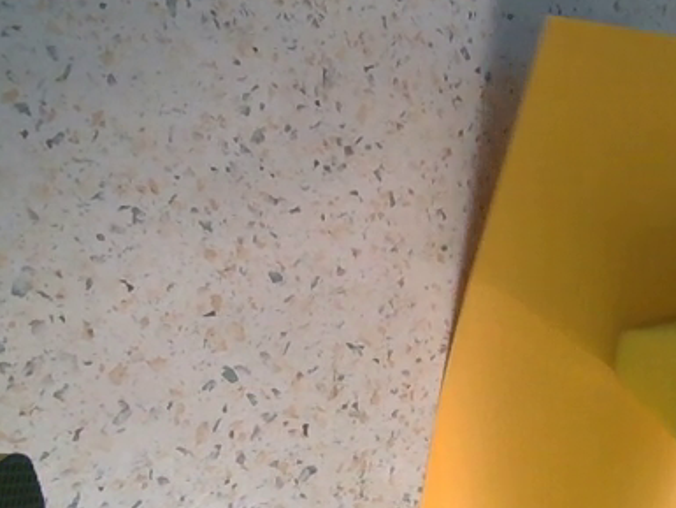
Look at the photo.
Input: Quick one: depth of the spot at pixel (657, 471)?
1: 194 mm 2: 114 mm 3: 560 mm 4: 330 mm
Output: 1: 194 mm
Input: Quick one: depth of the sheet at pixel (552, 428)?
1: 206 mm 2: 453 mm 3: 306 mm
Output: 1: 206 mm
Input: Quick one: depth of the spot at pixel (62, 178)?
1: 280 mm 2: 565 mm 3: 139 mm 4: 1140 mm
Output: 3: 139 mm
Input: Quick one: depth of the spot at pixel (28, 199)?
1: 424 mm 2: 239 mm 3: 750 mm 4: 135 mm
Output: 4: 135 mm
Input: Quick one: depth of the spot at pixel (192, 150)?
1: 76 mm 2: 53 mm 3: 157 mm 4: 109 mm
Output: 3: 157 mm
